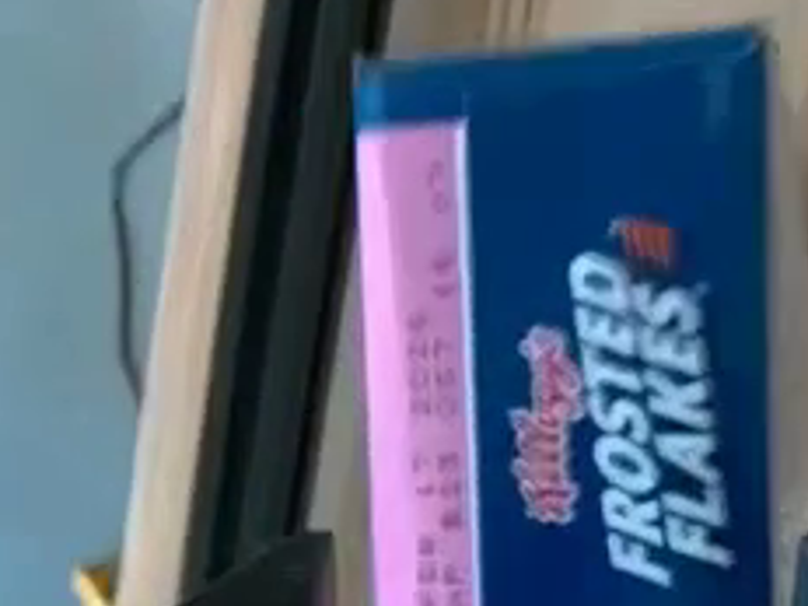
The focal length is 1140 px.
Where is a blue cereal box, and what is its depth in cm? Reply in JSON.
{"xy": [568, 194], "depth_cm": 10.8}
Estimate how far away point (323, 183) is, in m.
0.235
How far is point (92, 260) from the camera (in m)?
1.327
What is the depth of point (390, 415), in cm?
11.6
